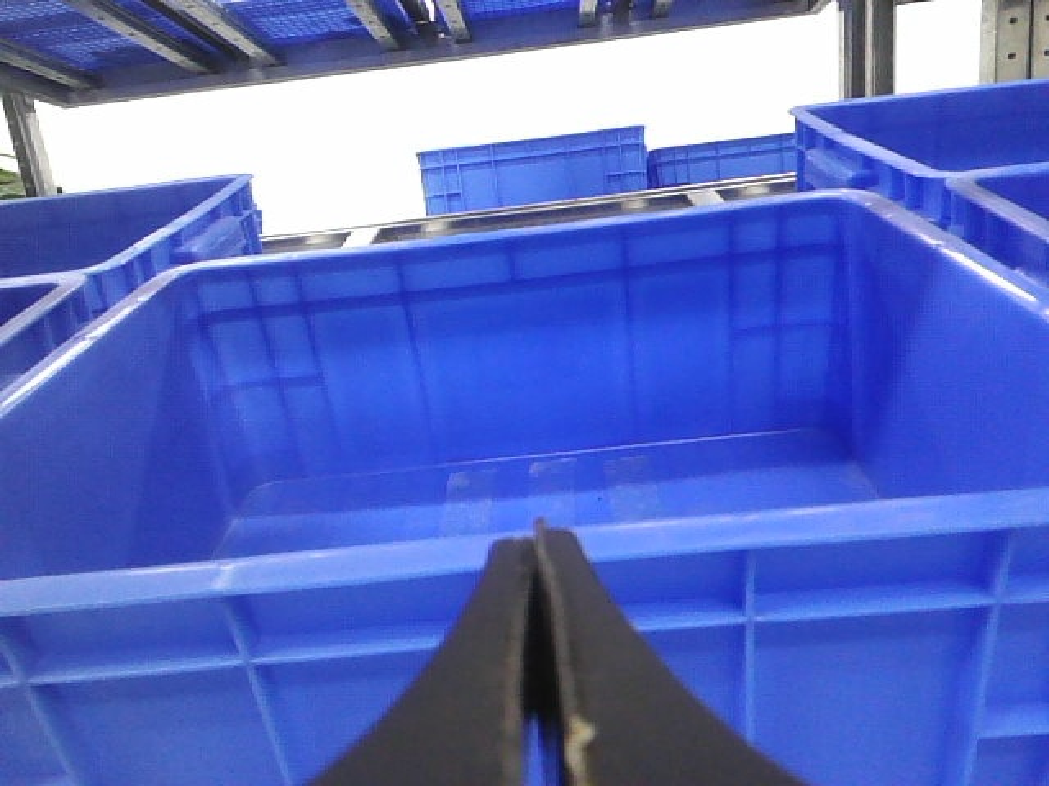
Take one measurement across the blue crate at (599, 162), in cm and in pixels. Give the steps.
True span ≈ 42.9 cm
Edge pixels: (423, 184), (644, 157)
Span in pixels = √((644 − 423)² + (184 − 157)²) = 223 px
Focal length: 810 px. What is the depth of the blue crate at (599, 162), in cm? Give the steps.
Depth = focal length × true span ÷ span in pixels = 810 × 42.9 ÷ 223 = 155.8 cm
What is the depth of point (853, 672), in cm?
23.0
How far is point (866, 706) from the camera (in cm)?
23.6
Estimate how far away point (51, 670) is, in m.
0.23
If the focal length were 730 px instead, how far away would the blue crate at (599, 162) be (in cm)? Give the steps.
Depth = focal length × true span ÷ span in pixels = 730 × 42.9 ÷ 223 = 140.4 cm
